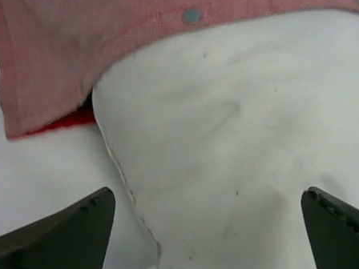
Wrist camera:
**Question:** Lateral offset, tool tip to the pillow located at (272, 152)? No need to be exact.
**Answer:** That's 4 centimeters to the right.

